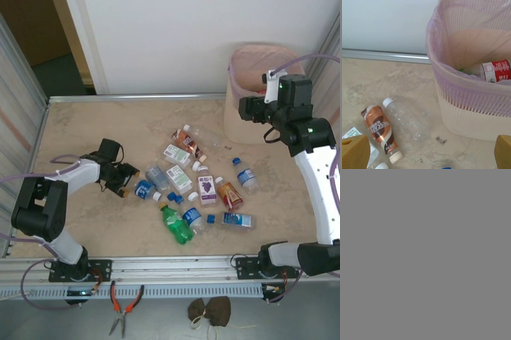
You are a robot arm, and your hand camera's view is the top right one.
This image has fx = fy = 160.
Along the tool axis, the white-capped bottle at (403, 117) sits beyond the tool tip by 28.3 cm.
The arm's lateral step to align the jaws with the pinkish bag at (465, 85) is 4.4 cm to the right.
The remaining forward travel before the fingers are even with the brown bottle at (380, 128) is 25.8 cm.
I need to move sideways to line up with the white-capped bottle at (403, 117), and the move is 7.8 cm to the left.
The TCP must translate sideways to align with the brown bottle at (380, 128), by 13.6 cm to the left.
